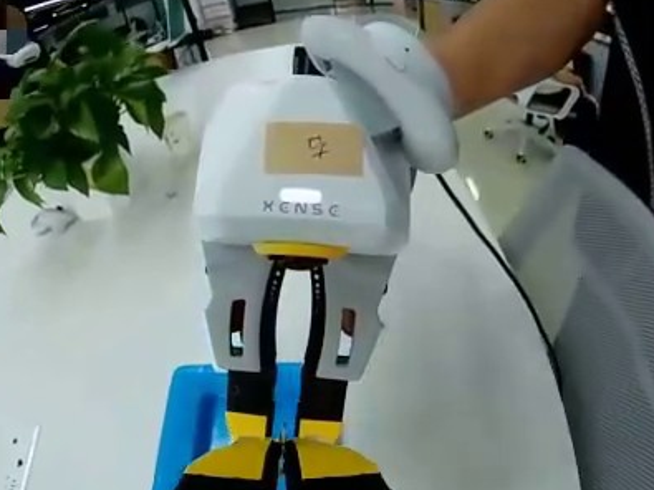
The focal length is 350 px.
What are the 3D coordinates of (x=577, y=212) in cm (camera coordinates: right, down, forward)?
(28.8, -4.5, 32.6)

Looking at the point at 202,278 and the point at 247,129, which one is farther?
the point at 202,278

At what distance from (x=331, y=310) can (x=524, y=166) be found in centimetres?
216.3

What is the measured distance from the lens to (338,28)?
0.295 ft

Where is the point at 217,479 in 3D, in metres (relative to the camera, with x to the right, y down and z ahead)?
(-0.026, 0.058, 0.070)

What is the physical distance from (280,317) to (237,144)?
297mm

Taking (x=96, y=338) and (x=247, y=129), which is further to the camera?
(x=96, y=338)

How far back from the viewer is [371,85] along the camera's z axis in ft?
0.308

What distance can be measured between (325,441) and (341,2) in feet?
20.114

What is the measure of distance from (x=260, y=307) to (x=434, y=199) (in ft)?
1.320

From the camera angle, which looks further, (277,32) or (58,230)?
(277,32)

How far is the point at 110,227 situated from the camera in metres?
0.528

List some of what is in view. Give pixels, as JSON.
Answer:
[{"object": "tweezers", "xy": [282, 452]}]

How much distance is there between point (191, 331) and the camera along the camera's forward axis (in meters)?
0.361

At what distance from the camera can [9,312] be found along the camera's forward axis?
39.9cm

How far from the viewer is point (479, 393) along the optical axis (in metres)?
0.286

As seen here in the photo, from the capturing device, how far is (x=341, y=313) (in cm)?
15.6

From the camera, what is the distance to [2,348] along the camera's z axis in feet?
1.132
